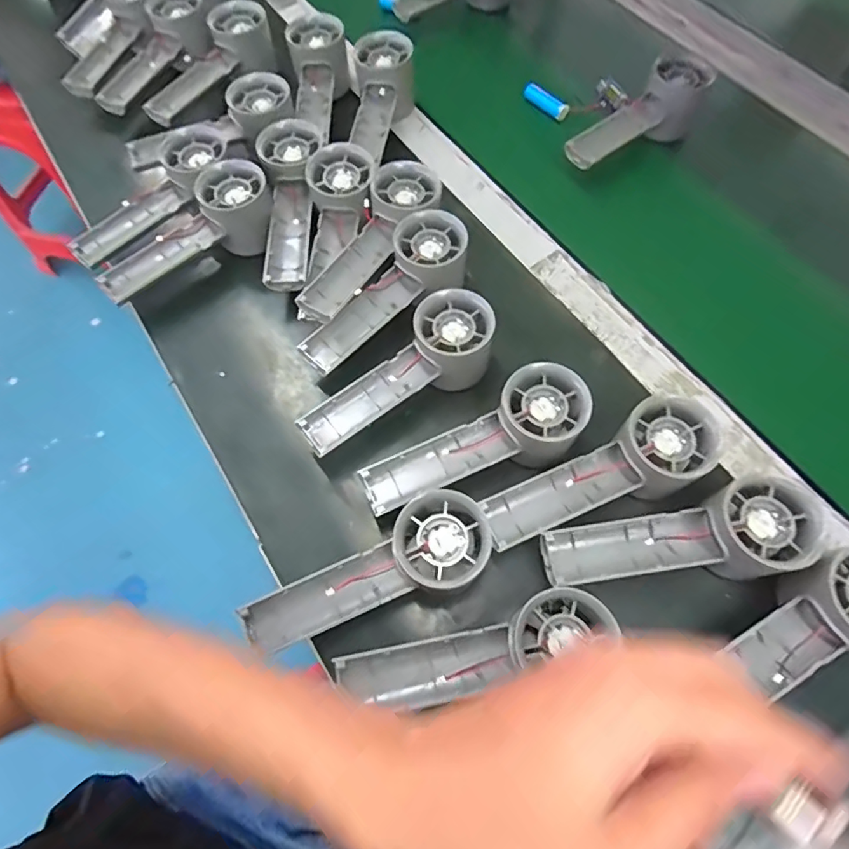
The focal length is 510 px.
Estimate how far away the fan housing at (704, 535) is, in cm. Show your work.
Edge pixels: (544, 568), (824, 513)
Actual span ≈ 18.4 cm
Span in pixels = √((824 − 544)² + (568 − 513)²) = 285 px
Depth = focal length × actual span ÷ span in pixels = 510 × 18.4 ÷ 285 = 32.9 cm
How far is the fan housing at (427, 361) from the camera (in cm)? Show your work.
Edge pixels: (318, 457), (484, 300)
Actual span ≈ 17.2 cm
Span in pixels = √((484 − 318)² + (457 − 300)²) = 228 px
Depth = focal length × actual span ÷ span in pixels = 510 × 17.2 ÷ 228 = 38.5 cm
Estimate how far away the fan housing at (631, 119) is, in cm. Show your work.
Edge pixels: (565, 143), (715, 78)
Actual span ≈ 15.8 cm
Span in pixels = √((715 − 565)² + (143 − 78)²) = 163 px
Depth = focal length × actual span ÷ span in pixels = 510 × 15.8 ÷ 163 = 49.4 cm
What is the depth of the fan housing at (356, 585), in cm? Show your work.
Edge pixels: (267, 654), (485, 513)
Actual span ≈ 15.6 cm
Span in pixels = √((485 − 267)² + (654 − 513)²) = 260 px
Depth = focal length × actual span ÷ span in pixels = 510 × 15.6 ÷ 260 = 30.6 cm
